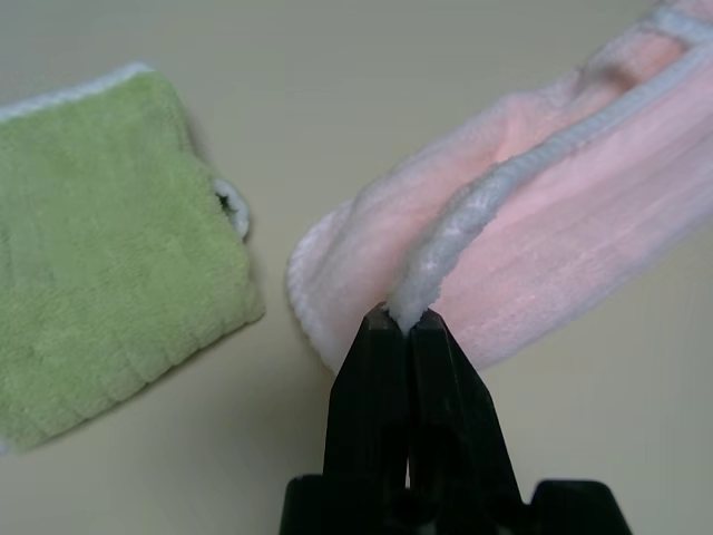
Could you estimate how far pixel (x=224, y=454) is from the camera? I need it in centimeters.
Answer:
18.8
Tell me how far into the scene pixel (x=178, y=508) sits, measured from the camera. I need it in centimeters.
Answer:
18.0
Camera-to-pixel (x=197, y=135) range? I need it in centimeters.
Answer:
26.8
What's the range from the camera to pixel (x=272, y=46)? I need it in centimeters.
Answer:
30.2
